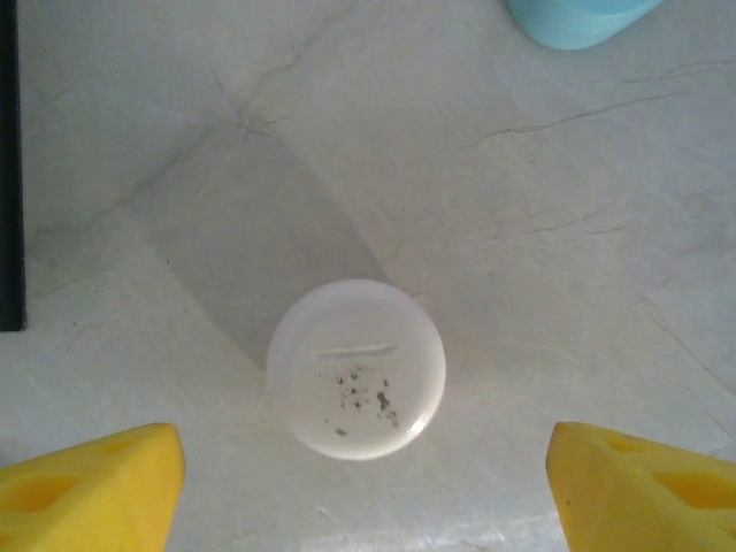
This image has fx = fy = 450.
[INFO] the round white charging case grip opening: 4.8 cm.
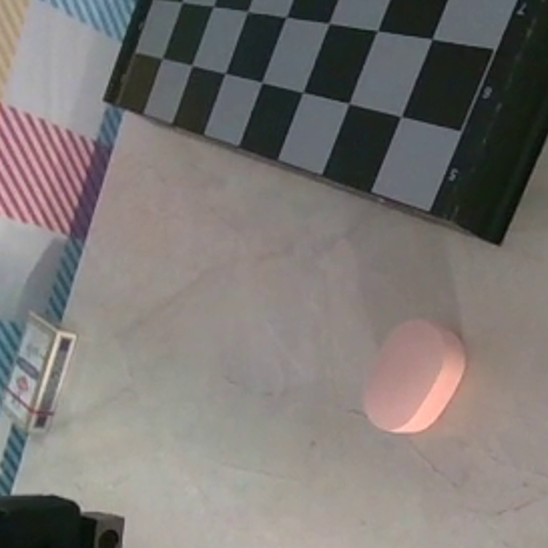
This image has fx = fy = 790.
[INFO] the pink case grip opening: 4.4 cm.
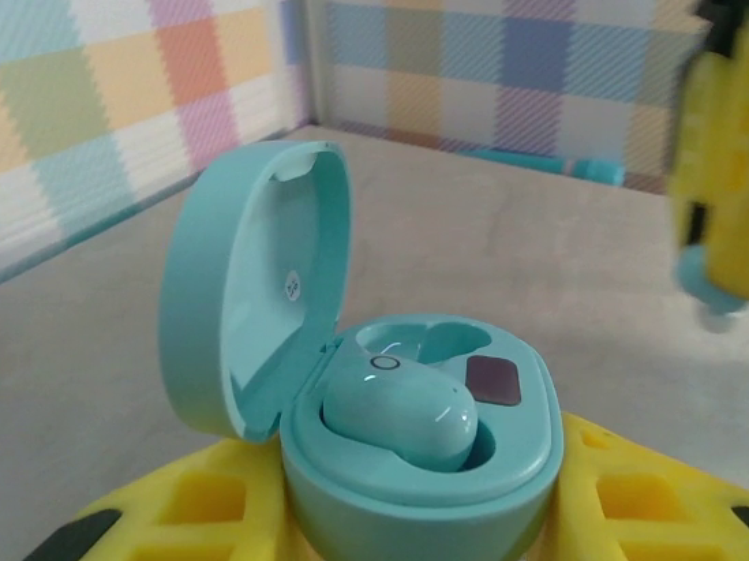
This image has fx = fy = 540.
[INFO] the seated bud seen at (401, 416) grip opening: 1.2 cm.
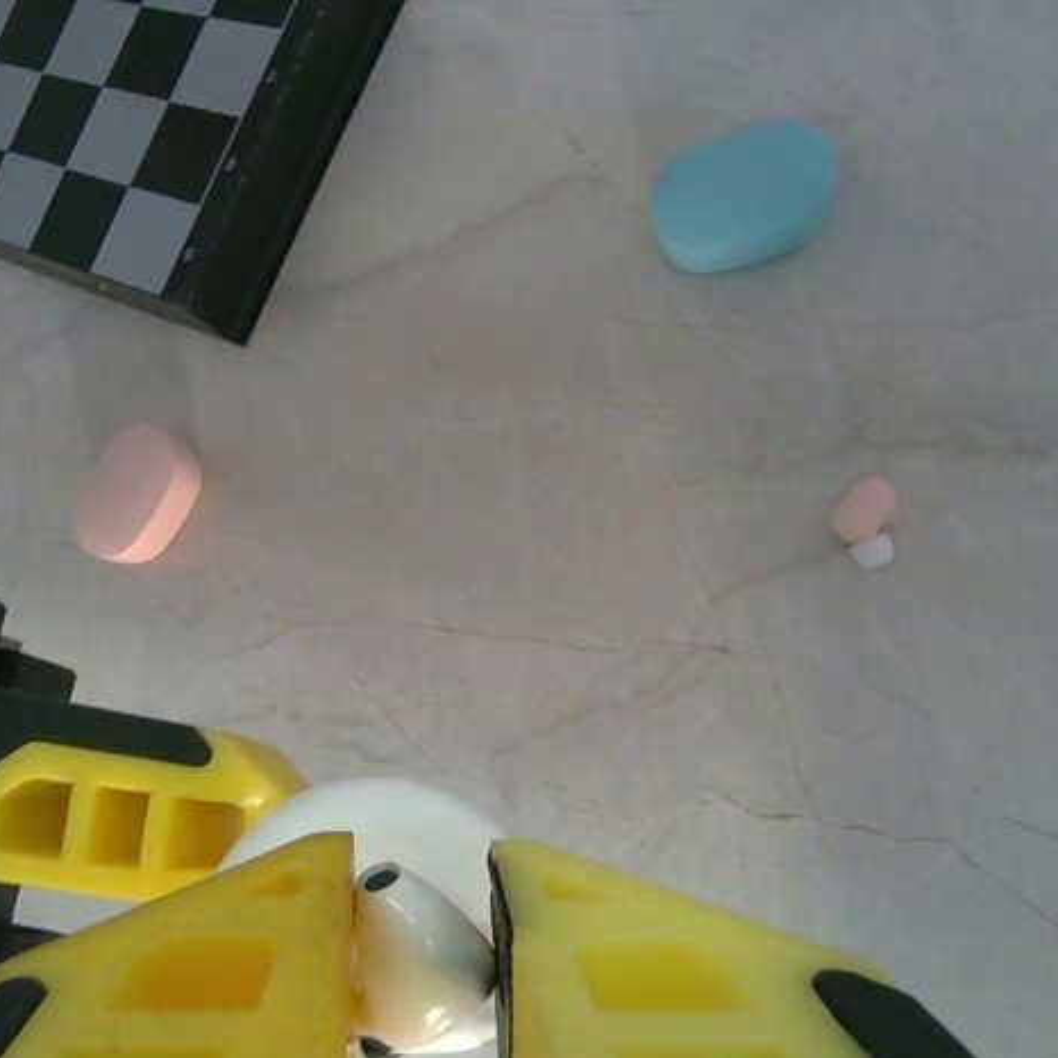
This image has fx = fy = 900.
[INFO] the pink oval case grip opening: 4.4 cm.
